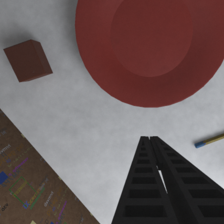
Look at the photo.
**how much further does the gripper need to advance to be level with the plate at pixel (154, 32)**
129 millimeters

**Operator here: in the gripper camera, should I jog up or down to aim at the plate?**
up

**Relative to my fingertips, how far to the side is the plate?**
right 24 millimeters

